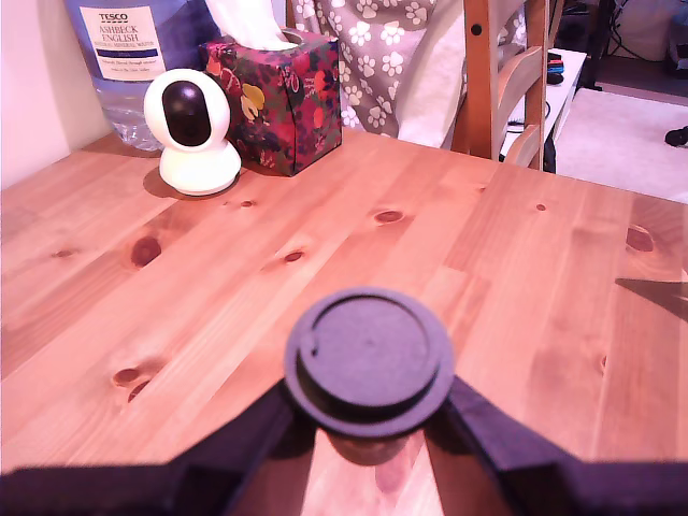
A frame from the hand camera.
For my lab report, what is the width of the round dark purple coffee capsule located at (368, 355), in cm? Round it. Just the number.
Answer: 3
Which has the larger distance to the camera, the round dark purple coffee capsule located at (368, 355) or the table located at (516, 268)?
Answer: table
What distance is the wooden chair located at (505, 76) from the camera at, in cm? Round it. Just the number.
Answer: 65
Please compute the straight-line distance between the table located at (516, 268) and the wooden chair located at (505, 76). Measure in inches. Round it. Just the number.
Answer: 14
